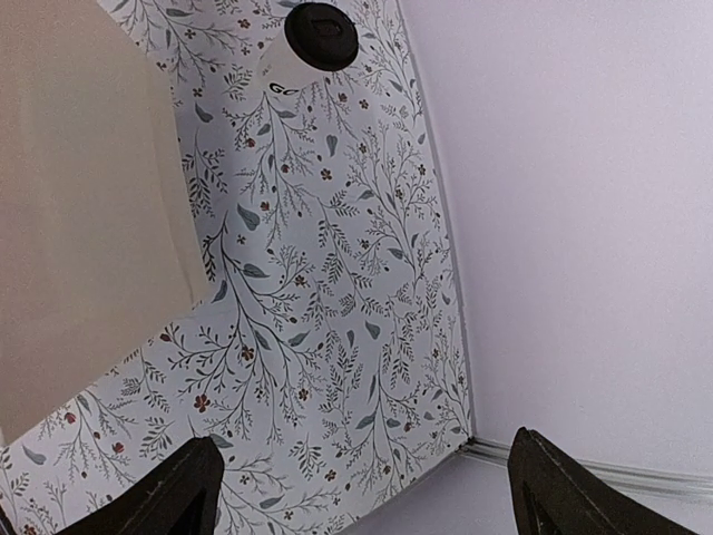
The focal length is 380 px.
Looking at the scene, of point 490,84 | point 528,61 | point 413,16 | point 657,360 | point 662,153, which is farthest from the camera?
point 413,16

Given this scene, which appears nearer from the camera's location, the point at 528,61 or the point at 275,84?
the point at 275,84

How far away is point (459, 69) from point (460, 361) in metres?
0.509

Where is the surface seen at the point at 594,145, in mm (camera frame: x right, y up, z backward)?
(331, 167, -444)

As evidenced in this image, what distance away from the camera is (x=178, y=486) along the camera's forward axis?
0.070 metres

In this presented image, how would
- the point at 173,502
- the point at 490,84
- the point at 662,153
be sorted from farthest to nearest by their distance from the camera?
1. the point at 490,84
2. the point at 662,153
3. the point at 173,502

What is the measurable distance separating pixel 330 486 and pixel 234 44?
0.587 meters

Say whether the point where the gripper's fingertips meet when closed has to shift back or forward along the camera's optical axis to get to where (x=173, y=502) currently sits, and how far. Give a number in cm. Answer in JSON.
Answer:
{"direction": "back", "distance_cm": 2.7}

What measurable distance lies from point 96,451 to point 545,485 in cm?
39.0

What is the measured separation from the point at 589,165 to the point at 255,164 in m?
0.448

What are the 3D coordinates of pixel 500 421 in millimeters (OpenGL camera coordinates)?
(268, -295, -639)

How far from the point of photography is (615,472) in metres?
0.460

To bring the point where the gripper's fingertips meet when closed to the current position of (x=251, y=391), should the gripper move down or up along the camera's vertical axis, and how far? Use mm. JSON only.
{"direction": "down", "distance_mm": 89}

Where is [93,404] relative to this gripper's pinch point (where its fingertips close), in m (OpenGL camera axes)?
(-0.256, -0.081, -0.193)

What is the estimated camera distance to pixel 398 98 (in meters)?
0.583

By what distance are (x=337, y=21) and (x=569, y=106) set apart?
0.347 meters

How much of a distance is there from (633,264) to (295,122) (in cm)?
49.5

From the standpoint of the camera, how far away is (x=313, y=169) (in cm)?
47.0

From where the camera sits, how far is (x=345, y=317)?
48.7cm

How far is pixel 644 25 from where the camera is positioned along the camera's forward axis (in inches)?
13.32

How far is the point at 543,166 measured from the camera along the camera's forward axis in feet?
1.677

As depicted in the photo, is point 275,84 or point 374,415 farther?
point 374,415

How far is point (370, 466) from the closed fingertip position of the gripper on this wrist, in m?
0.467

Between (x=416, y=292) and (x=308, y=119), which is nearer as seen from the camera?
(x=308, y=119)

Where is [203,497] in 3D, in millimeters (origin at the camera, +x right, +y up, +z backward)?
(-41, -61, -81)

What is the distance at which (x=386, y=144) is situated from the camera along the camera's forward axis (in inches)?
21.85

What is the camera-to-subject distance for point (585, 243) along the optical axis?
0.482m
